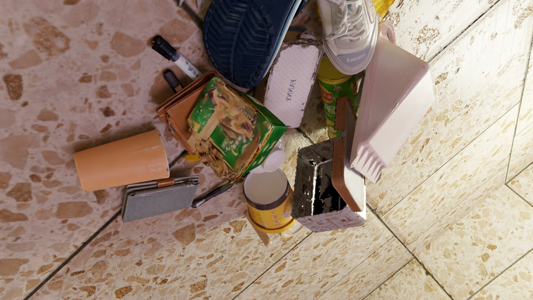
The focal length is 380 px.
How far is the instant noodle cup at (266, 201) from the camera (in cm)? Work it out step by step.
Opposite edges: (277, 169), (276, 233)
True size parallel to the image plane: about 13.5 cm
Size in pixels = sqrt((277 - 276)^2 + (233 - 169)^2) = 64 px
Distance from the camera = focal length * true size / size in pixels = 380 * 13.5 / 64 = 80.2 cm
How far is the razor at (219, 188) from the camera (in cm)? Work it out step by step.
Opposite edges: (191, 205), (248, 173)
True size parallel to the image plane: about 13.5 cm
Size in pixels = sqrt((248 - 191)^2 + (205 - 173)^2) = 65 px
Distance from the camera = focal length * true size / size in pixels = 380 * 13.5 / 65 = 78.9 cm
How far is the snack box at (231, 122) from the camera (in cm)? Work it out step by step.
Opposite edges: (193, 108), (265, 159)
True size parallel to the image plane: about 13.2 cm
Size in pixels = sqrt((265 - 193)^2 + (159 - 108)^2) = 88 px
Distance from the camera = focal length * true size / size in pixels = 380 * 13.2 / 88 = 57.0 cm
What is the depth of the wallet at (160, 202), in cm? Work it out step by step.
Opposite edges: (122, 204), (198, 187)
True size parallel to the image plane: about 14.2 cm
Size in pixels = sqrt((198 - 122)^2 + (204 - 187)^2) = 78 px
Distance from the camera = focal length * true size / size in pixels = 380 * 14.2 / 78 = 69.2 cm
